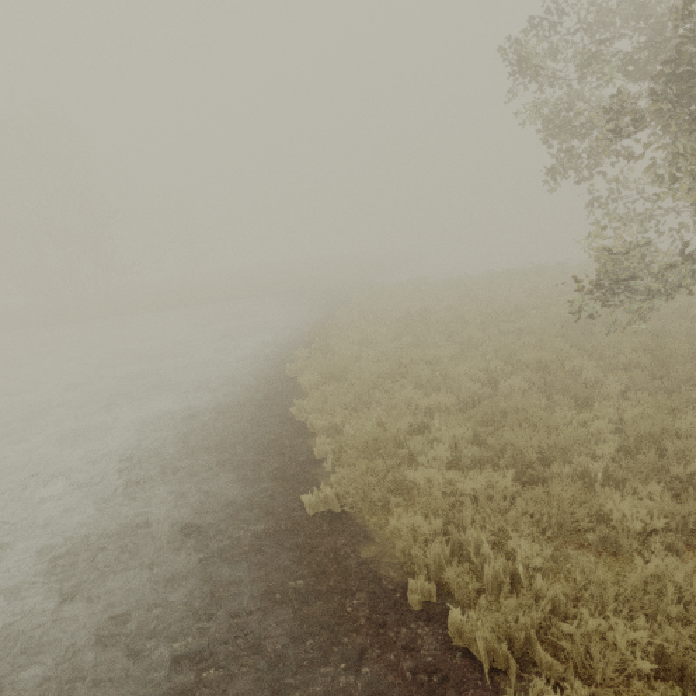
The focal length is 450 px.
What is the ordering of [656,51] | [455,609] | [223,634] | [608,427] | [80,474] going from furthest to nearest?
[656,51] > [80,474] > [608,427] > [223,634] > [455,609]

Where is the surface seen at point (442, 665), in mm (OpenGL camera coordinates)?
(774, -2628, -3555)

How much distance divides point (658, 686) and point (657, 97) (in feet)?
25.2

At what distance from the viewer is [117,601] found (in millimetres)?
4634

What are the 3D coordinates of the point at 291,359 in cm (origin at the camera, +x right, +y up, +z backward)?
(-178, -41, -1368)

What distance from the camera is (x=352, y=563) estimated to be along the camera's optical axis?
4.81m

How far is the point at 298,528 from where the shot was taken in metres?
5.53

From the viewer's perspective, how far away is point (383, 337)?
44.0 ft

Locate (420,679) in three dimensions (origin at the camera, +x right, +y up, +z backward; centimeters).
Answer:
(58, -268, -345)

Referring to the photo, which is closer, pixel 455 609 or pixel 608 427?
pixel 455 609

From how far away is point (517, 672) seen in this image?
136 inches

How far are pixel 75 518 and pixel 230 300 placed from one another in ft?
84.5

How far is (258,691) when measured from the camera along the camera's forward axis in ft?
11.4

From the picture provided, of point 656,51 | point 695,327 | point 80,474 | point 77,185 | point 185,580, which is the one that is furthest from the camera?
point 77,185

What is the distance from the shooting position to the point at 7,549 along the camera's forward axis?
5810 mm

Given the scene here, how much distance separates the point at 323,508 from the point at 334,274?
3213 centimetres

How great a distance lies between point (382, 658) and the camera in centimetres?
366

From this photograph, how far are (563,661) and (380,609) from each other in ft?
5.10

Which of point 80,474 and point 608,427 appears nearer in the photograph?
point 608,427

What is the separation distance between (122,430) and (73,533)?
13.1 ft

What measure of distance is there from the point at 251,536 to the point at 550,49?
479 inches

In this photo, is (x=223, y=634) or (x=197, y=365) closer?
(x=223, y=634)
